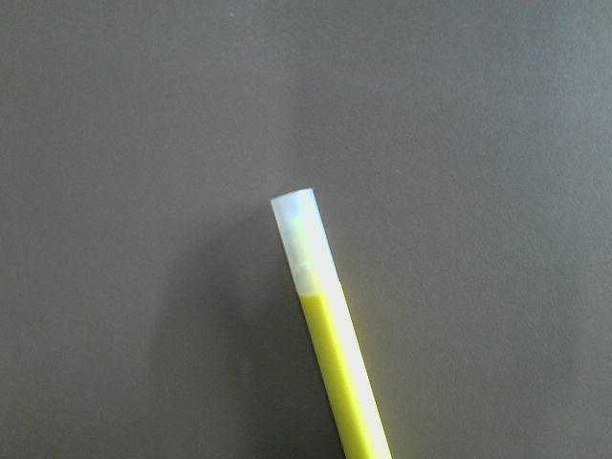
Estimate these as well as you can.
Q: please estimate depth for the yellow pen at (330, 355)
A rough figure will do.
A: roughly 151 millimetres
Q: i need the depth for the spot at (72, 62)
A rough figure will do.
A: roughly 161 millimetres
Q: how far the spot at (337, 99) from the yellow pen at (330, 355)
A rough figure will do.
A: roughly 91 millimetres
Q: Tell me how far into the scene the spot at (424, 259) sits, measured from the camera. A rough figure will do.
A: roughly 163 millimetres
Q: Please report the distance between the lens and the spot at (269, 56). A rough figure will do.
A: roughly 162 millimetres
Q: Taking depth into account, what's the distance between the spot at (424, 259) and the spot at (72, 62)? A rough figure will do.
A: roughly 147 millimetres
